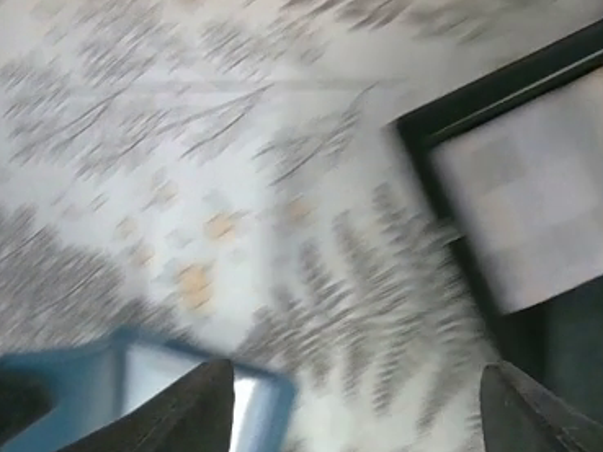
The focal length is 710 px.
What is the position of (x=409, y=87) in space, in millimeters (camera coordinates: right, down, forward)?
(43, -54, 281)

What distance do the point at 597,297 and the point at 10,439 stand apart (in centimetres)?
20.9

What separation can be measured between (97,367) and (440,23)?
18.4 centimetres

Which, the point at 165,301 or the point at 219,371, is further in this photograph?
the point at 165,301

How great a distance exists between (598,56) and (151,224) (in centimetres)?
18.5

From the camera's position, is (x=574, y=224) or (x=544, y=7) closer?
(x=574, y=224)

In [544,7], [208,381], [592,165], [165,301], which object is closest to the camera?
[208,381]

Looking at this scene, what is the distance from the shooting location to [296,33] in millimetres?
291

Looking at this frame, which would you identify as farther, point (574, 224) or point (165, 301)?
point (165, 301)

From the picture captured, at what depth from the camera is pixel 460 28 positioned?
0.28 meters

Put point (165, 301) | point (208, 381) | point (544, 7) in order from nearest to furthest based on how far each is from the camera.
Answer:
point (208, 381)
point (544, 7)
point (165, 301)

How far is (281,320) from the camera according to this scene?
0.940 ft

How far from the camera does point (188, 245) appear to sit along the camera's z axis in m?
0.30

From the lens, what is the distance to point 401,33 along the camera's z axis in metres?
0.28

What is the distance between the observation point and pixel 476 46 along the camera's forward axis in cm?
27.6

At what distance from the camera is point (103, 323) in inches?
11.89

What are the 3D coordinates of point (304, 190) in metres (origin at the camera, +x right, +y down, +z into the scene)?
(0.002, -0.014, 0.287)

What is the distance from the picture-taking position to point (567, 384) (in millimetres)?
260

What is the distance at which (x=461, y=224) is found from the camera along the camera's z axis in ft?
0.65

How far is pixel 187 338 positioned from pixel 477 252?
0.14 m

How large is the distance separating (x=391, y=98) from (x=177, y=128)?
88 mm

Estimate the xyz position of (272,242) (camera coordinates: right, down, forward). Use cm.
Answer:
(-1.1, 0.7, 28.9)

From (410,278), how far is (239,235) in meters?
0.07
